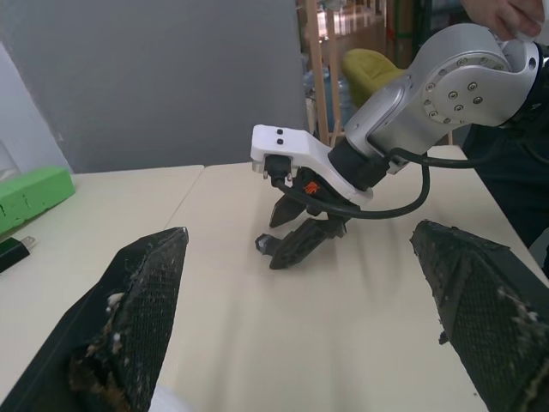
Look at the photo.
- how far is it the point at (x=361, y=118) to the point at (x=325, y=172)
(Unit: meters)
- 0.052 m
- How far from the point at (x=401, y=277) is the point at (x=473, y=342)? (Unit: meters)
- 0.237 m
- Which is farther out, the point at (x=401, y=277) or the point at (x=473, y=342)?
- the point at (x=401, y=277)
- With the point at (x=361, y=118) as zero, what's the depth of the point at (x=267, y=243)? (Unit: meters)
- 0.081 m
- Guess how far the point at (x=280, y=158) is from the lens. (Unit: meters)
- 0.258 m
